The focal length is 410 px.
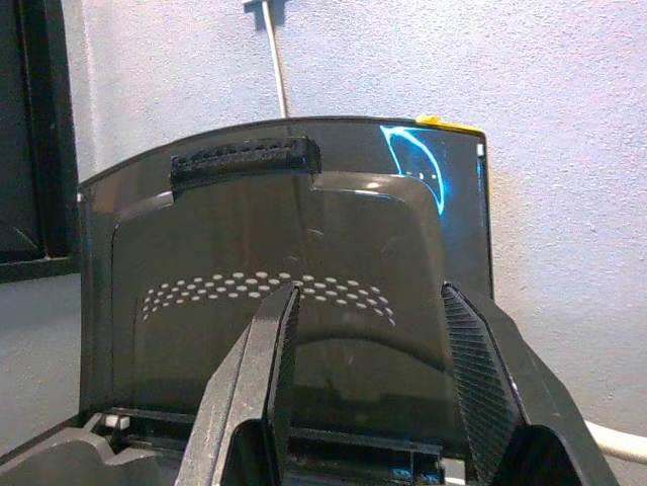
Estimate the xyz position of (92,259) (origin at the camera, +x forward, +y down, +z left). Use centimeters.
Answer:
(46.1, 2.4, 26.2)

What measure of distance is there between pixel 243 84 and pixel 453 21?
284 mm

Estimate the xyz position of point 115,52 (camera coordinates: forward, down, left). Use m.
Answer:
(0.643, -0.293, 0.329)

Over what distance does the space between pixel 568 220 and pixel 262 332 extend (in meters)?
0.468

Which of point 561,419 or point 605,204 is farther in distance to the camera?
point 605,204

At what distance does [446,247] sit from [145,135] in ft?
1.664

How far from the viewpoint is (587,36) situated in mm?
450

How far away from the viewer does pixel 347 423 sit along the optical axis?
0.363m

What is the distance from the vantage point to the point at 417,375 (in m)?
0.341

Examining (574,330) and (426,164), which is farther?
(574,330)

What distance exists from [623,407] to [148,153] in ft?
1.873

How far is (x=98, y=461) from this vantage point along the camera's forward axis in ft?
1.285

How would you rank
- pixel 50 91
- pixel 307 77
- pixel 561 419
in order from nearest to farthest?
1. pixel 561 419
2. pixel 307 77
3. pixel 50 91

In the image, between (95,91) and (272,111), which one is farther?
(95,91)

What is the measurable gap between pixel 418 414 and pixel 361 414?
0.049 metres

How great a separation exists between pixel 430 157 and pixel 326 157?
0.287 feet

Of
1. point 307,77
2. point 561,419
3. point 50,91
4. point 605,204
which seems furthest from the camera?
point 50,91

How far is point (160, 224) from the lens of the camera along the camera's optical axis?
1.378 ft

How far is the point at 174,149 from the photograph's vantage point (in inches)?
15.98

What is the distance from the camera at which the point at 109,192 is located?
44.9 centimetres

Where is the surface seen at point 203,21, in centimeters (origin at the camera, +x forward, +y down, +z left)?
(59.3, -31.4, 17.6)

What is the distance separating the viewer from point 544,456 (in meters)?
0.068

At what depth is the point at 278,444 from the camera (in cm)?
7.5
